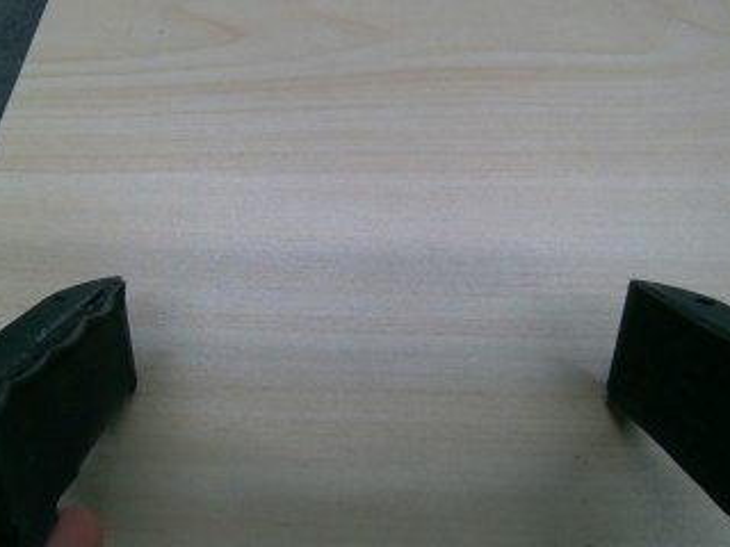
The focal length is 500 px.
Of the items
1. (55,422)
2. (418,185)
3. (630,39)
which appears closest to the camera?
(55,422)

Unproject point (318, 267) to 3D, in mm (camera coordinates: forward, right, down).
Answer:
(124, -12, -1)

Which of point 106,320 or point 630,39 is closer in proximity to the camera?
point 106,320

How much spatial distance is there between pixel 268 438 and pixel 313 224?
0.05m

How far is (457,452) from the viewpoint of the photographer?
0.11 m

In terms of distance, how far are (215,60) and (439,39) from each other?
0.07 metres

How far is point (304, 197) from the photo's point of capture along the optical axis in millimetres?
132

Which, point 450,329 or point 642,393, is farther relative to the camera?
point 450,329

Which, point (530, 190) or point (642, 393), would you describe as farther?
point (530, 190)

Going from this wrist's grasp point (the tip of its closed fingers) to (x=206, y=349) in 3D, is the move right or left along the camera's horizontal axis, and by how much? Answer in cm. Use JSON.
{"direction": "left", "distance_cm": 3.8}

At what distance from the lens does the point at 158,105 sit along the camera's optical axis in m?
0.14

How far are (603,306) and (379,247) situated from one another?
2.19 inches

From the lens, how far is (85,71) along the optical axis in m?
0.15

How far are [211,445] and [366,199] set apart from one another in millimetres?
72

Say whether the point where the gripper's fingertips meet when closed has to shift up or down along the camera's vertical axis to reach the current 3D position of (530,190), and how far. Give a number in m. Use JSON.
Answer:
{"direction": "up", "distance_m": 0.029}

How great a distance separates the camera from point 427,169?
0.14 meters

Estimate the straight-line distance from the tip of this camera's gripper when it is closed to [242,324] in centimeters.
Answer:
3.1

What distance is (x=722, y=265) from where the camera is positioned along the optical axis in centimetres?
13.0

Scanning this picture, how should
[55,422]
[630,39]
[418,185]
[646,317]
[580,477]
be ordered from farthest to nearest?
[630,39] > [418,185] > [580,477] > [646,317] > [55,422]

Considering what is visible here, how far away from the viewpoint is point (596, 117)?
0.489ft

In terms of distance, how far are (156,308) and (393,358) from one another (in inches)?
2.30

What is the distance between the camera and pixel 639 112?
15.1cm

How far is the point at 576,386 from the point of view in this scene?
11.5 cm

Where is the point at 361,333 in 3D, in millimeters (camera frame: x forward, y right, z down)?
(117, -1, 14)

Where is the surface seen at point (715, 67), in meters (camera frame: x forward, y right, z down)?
(0.161, 0.108, -0.064)

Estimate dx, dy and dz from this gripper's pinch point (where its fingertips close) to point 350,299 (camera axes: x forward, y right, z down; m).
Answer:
(0.008, -0.005, 0.000)

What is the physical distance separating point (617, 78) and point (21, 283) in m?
0.18
